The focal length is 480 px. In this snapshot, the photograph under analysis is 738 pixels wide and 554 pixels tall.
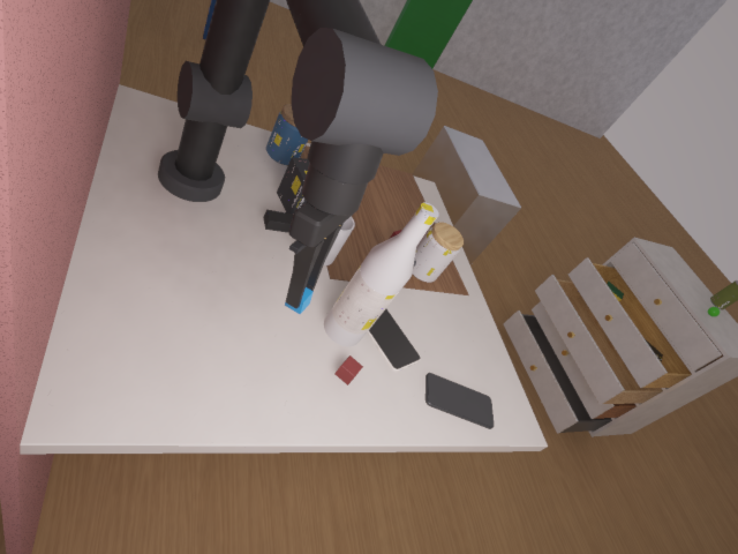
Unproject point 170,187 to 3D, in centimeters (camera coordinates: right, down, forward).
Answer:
(-36.7, -16.5, 88.7)

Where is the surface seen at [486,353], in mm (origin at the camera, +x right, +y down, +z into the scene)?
(248, 163, 1019)

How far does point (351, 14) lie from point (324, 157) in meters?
0.133

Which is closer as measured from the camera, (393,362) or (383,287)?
(383,287)

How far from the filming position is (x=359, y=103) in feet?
1.270

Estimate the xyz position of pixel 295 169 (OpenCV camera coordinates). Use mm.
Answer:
(-148, -218, 972)

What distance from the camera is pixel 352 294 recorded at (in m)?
0.783

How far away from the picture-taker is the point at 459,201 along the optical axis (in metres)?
2.219

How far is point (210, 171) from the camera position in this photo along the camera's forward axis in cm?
90.7

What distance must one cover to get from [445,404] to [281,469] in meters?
0.745

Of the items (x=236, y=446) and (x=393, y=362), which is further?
(x=393, y=362)

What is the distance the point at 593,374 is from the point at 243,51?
5.664 feet

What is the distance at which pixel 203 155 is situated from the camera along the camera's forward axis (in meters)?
0.864

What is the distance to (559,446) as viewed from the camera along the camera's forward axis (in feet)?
6.567

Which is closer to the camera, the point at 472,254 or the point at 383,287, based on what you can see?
the point at 383,287

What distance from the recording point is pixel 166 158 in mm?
903

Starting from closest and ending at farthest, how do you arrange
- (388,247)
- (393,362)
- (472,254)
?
(388,247), (393,362), (472,254)

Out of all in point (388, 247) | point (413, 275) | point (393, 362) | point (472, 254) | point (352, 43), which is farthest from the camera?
point (472, 254)

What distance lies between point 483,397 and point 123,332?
632mm

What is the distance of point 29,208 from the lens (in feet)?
1.163

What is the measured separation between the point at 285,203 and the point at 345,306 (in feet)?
1.067

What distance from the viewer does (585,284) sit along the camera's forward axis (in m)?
2.058

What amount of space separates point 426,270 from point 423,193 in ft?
1.232
